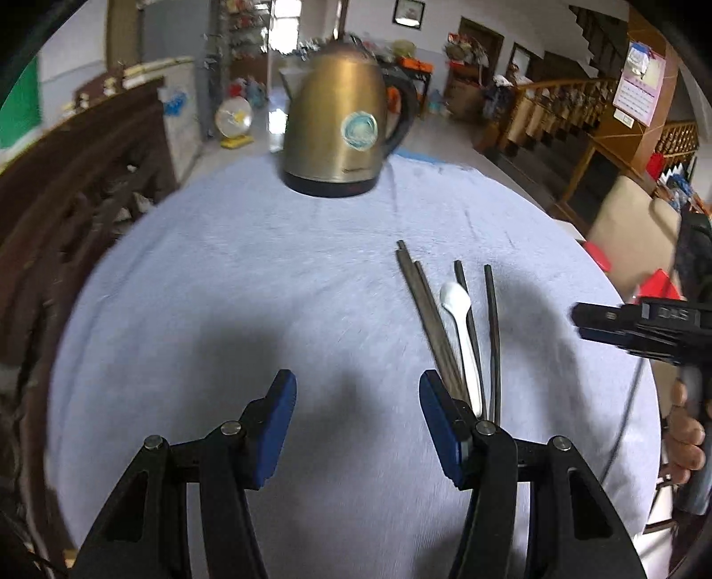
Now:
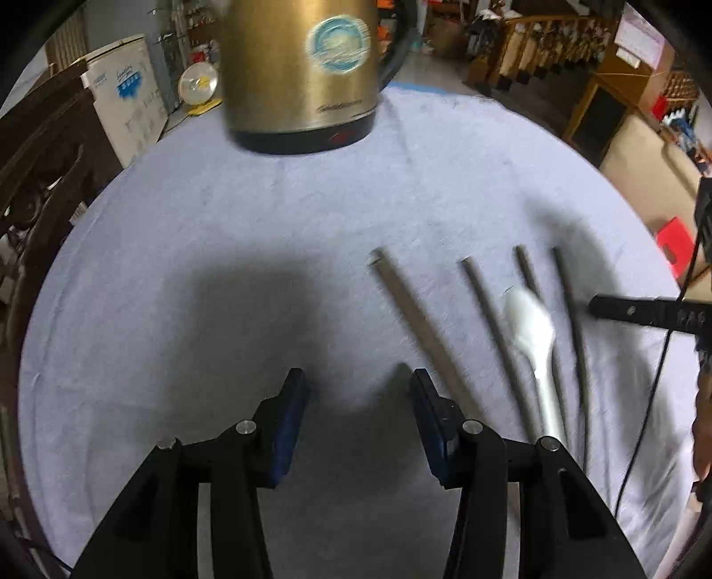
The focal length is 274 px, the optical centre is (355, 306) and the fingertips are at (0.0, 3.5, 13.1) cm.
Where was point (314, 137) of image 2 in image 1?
[338, 187]
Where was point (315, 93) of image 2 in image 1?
[342, 159]
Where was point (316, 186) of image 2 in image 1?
[337, 217]
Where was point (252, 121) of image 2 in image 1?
[299, 169]
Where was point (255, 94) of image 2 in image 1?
[304, 152]
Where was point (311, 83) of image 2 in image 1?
[340, 152]
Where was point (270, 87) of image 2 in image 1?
[315, 150]
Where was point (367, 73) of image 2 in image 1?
[375, 150]
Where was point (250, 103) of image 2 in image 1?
[298, 157]
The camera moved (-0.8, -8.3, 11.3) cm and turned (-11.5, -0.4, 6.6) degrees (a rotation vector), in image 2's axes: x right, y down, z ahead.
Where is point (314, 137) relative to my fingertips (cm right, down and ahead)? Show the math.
Same point in image 1: (338, 187)
Lens distortion: too large to triangulate
Depth by eye ≈ 19.3 cm
Right of the camera ≈ -3.4 cm
Down from the camera ≈ -13.9 cm
Offset = (right, down, depth) − fingertips = (-3.4, -13.9, 19.3) − (0.0, 3.5, 13.1) = (-3.4, -17.4, 6.2) cm
Between the fingers? no
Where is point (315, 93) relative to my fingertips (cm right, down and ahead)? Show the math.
Same point in image 1: (342, 159)
Lens distortion: too large to triangulate
Depth by eye ≈ 15.9 cm
Right of the camera ≈ -3.1 cm
Down from the camera ≈ -16.1 cm
Offset = (right, down, depth) − fingertips = (-3.1, -16.1, 15.9) − (0.0, 3.5, 13.1) = (-3.1, -19.6, 2.8) cm
Between the fingers? no
